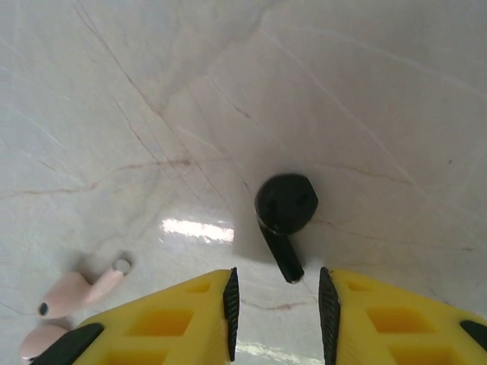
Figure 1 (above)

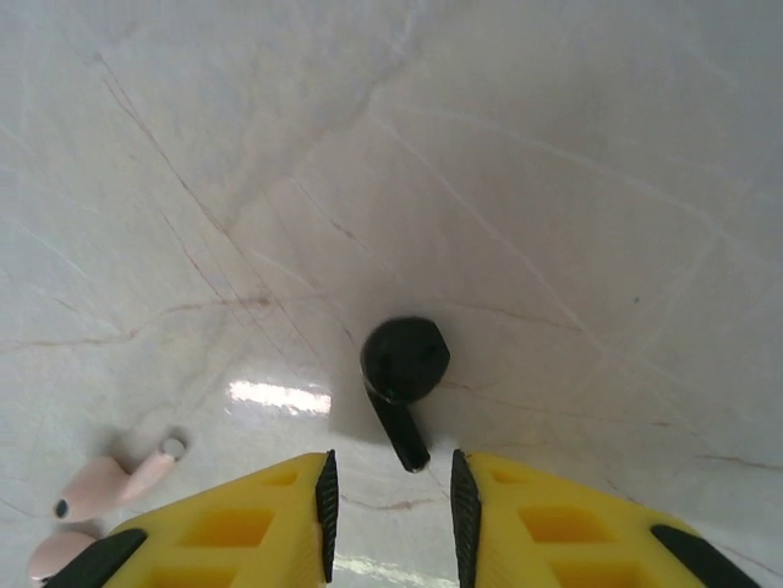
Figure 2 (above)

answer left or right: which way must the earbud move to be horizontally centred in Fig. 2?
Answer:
Right
